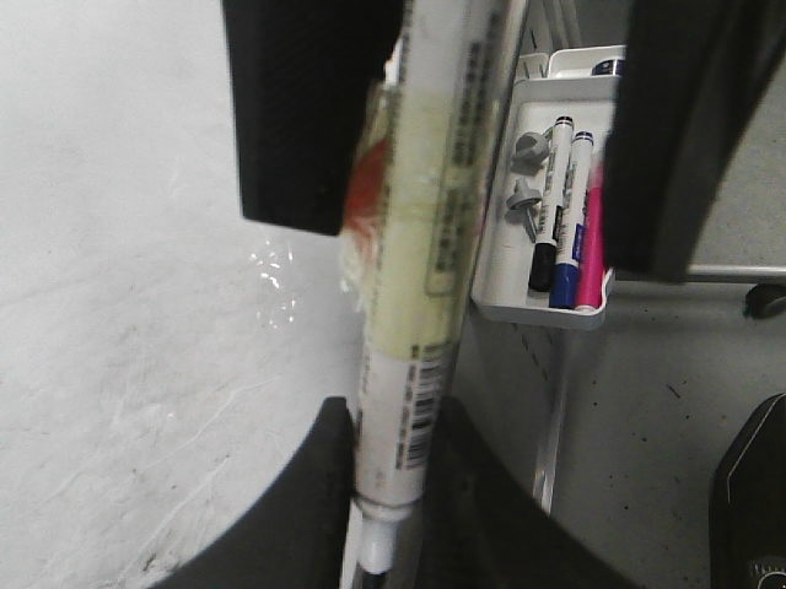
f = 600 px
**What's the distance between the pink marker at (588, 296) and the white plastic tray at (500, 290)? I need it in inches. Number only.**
2.4

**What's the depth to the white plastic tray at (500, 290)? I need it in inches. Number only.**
16.8

